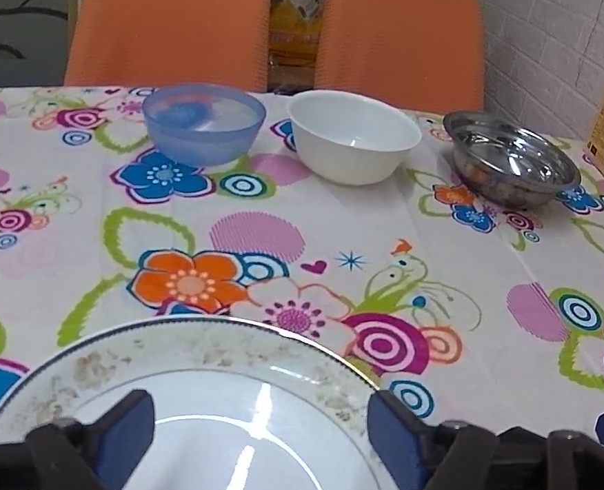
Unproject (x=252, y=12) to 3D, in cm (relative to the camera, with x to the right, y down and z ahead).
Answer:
(-8.5, -41.8, 85.0)

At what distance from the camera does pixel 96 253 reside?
30.4cm

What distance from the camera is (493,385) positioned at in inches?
10.88

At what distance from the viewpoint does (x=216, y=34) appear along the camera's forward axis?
2.813ft

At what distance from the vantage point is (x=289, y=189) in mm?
401

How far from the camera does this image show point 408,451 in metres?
0.108

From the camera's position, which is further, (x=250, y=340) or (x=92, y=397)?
(x=250, y=340)

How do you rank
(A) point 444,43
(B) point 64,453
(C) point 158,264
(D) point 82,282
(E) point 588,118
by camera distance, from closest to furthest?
(B) point 64,453 → (D) point 82,282 → (C) point 158,264 → (E) point 588,118 → (A) point 444,43

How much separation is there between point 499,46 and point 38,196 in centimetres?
118.1

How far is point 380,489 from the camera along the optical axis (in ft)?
0.621

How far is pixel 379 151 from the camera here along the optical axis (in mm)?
377

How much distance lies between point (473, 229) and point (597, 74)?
697 mm

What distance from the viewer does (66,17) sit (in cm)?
127.1

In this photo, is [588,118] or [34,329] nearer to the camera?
[34,329]

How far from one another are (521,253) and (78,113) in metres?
0.419

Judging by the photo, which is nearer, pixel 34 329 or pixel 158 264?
pixel 34 329

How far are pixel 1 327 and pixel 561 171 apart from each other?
0.487 meters

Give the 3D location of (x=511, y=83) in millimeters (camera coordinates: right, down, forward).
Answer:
(509, -397, 1132)

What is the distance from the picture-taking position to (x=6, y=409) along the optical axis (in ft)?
0.551

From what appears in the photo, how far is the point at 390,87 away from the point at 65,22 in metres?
0.963

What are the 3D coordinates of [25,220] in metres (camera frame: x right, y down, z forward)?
(-0.189, -0.019, 0.317)

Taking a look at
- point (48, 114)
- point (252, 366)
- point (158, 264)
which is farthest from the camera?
point (48, 114)

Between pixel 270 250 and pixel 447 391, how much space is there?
14.5 cm
